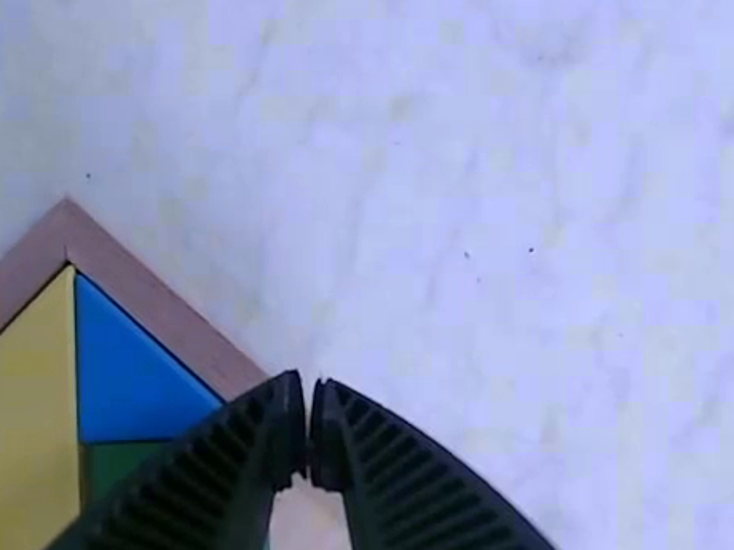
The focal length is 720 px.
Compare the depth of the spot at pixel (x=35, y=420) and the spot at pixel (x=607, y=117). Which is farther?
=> The spot at pixel (x=607, y=117)
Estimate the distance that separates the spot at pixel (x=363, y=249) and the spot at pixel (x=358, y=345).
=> Approximately 2.2 centimeters
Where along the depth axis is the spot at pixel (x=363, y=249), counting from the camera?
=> Approximately 16.4 centimeters
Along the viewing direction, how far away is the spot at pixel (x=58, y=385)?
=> Approximately 14.6 centimeters
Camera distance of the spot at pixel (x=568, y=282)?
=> Approximately 17.0 centimeters
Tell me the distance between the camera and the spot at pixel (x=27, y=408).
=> Approximately 14.5 centimeters
